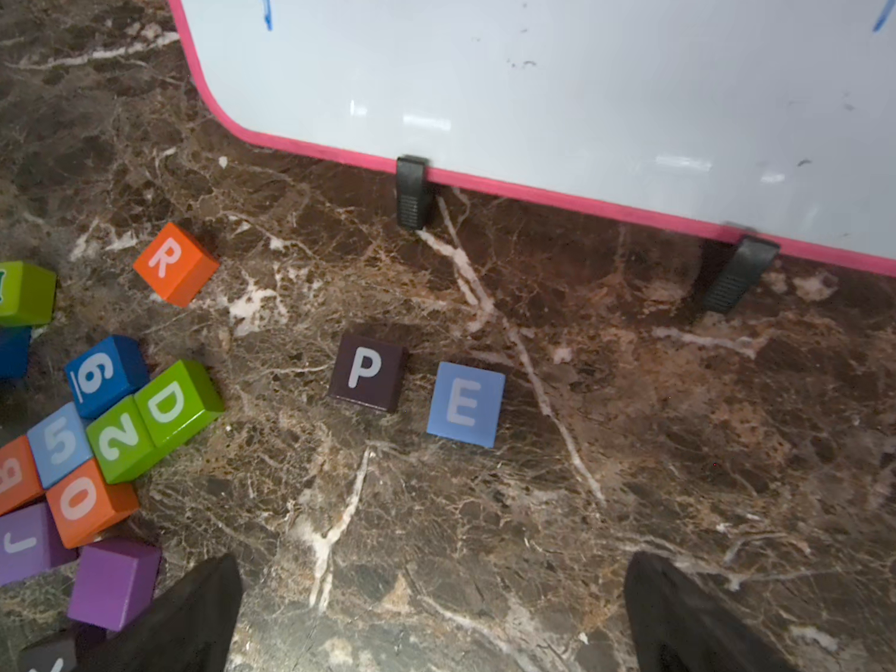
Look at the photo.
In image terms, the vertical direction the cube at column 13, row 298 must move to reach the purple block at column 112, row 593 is down.
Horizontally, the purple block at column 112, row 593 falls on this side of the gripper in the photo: left
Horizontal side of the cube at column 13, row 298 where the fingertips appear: right
